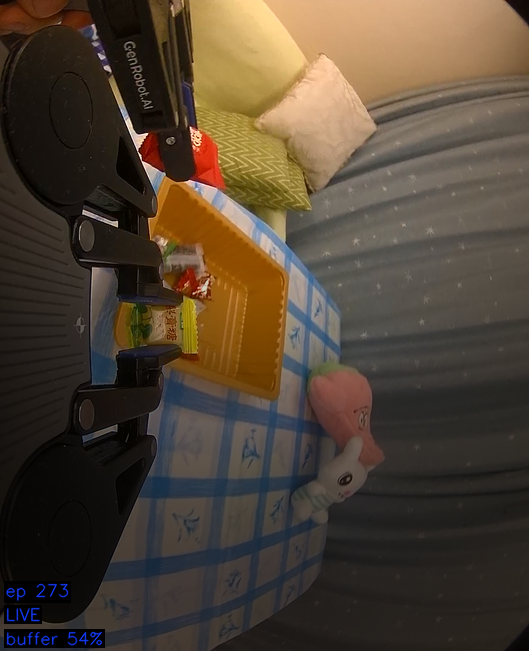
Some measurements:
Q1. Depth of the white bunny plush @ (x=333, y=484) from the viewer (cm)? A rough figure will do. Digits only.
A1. 50

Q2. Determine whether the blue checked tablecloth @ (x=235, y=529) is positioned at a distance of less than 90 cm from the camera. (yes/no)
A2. yes

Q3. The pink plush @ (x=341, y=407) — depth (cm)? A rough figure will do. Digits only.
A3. 57

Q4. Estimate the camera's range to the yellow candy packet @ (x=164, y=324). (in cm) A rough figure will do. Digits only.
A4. 13

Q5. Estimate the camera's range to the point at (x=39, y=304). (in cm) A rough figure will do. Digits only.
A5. 4

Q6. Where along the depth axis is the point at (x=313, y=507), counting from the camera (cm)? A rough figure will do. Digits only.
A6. 51

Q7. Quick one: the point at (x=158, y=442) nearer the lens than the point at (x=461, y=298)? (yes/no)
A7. yes

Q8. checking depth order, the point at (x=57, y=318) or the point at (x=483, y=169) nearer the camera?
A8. point at (x=57, y=318)

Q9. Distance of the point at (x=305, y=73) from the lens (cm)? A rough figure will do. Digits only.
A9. 84

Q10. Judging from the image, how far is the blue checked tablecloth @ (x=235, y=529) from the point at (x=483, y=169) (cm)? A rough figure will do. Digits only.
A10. 130

